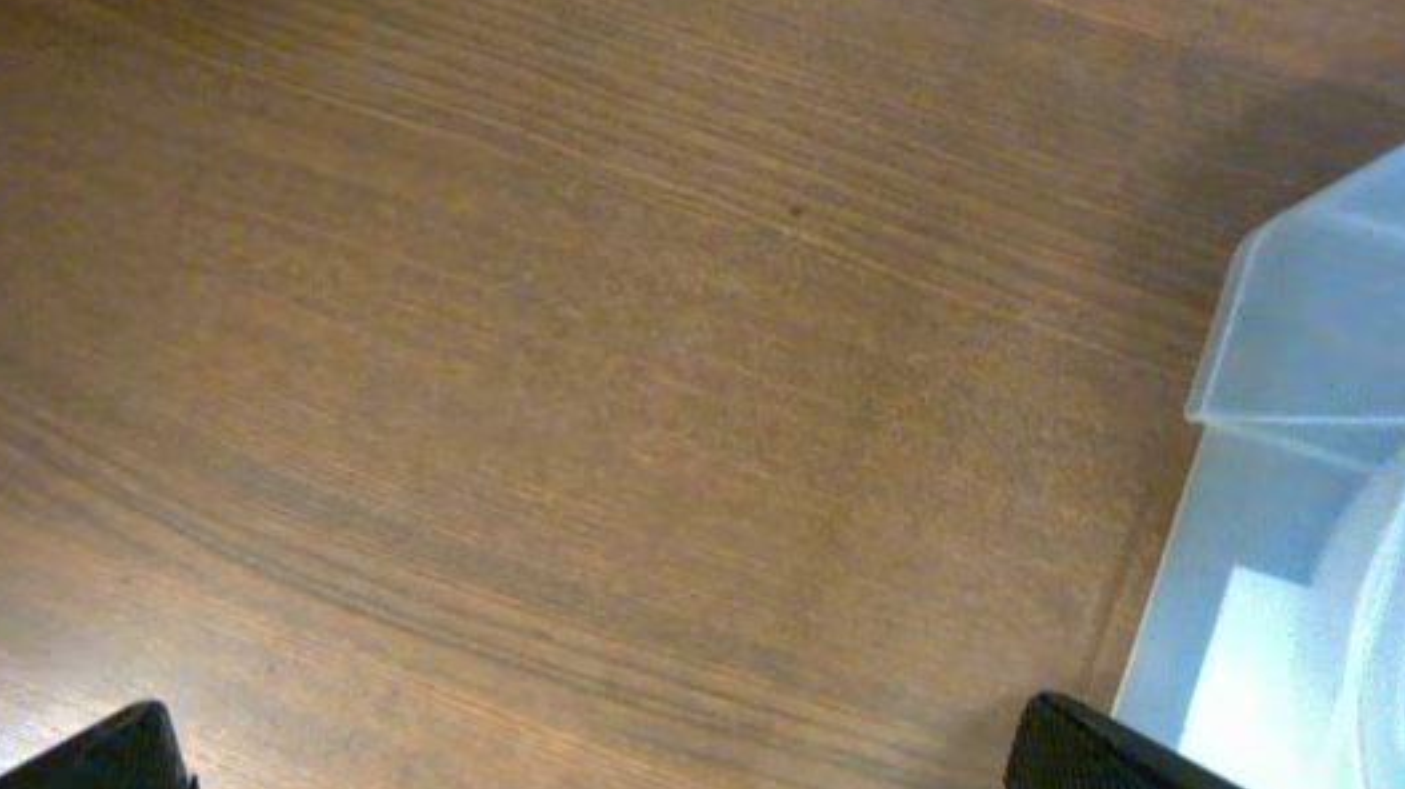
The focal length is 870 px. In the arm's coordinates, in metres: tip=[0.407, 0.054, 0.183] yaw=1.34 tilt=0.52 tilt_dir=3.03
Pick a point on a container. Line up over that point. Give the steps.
Container: pixel (1289, 686)
Where the gripper would land: (644, 578)
Gap right in the image ≈ 0.202 m
Gap up in the image ≈ -0.031 m
Image right, in the arm's axes = (cos(yaw), sin(yaw)) = (cos(1.34), sin(1.34)) = (0.229, 0.973)
Image up, in the arm's axes = (-sin(yaw), cos(yaw)) = (-0.973, 0.229)
Move = gap right · image right + gap up · image up = 0.202 · (0.229, 0.973) + (-0.031) · (-0.973, 0.229) = (0.076, 0.189) m
Goal = tip + move = (0.407, 0.054) + (0.076, 0.189) = (0.483, 0.243) m
Length of the move = √(0.076² + 0.189²) = 0.204 m
Lined up to begin with (within 0.02 m)? 0.204 ≥ 0.02, so no
